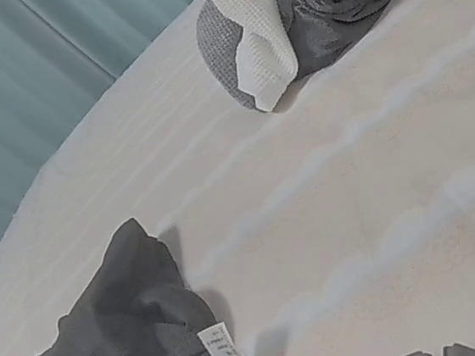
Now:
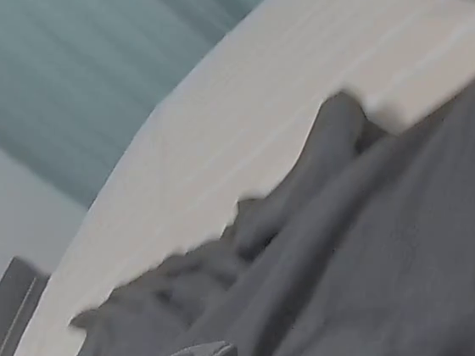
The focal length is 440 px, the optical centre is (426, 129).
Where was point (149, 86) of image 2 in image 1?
[38, 145]
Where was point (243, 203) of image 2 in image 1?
[66, 321]
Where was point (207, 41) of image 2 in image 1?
[93, 96]
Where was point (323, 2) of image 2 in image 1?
[172, 78]
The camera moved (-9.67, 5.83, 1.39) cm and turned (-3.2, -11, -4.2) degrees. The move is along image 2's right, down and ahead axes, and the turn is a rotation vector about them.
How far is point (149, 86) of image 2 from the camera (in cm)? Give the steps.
Match in image 1: (38, 145)
Lens distortion: too large to triangulate
Estimated depth ≈ 180.4 cm
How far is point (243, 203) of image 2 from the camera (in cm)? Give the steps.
Match in image 1: (66, 321)
Lens distortion: too large to triangulate
Estimated depth ≈ 30.5 cm
